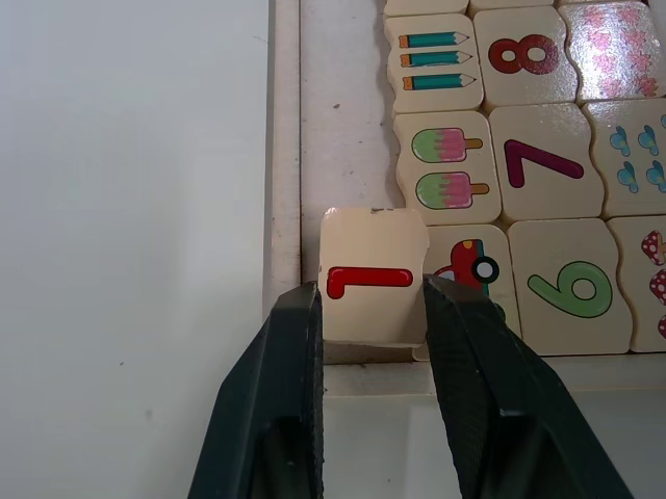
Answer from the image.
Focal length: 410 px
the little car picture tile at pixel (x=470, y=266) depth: 4.3 inches.
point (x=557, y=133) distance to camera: 4.7 inches.
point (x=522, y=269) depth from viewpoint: 4.3 inches.
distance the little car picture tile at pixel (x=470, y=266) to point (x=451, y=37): 2.9 inches.
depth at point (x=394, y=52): 5.0 inches.
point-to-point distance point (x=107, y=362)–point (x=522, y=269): 4.6 inches.
